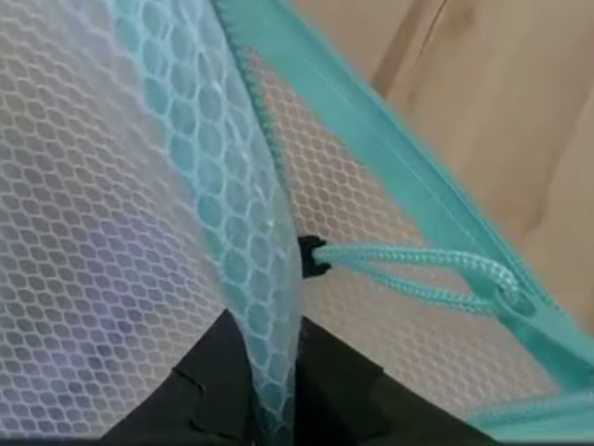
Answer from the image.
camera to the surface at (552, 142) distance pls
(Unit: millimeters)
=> 244
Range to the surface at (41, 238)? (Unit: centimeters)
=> 15.2
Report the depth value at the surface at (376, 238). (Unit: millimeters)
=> 217
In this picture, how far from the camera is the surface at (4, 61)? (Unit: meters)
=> 0.141
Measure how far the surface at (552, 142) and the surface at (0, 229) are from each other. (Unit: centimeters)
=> 21.6
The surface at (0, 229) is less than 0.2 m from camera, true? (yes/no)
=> yes
